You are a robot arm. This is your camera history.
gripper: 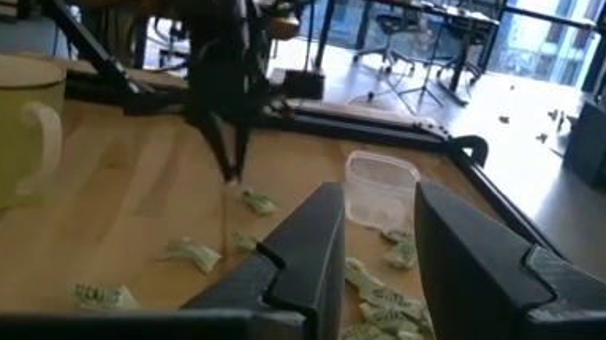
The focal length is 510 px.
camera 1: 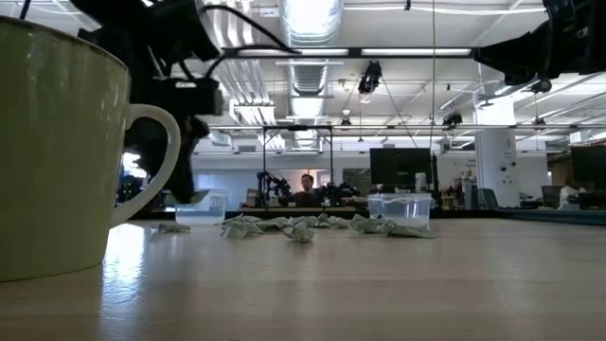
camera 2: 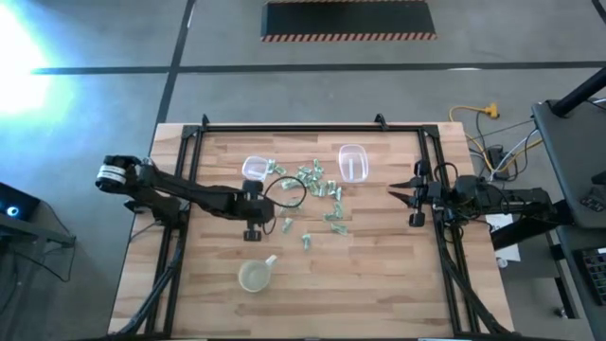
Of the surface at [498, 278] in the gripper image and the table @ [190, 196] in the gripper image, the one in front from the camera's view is the surface at [498, 278] in the gripper image.
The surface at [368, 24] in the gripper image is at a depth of 4187 mm.
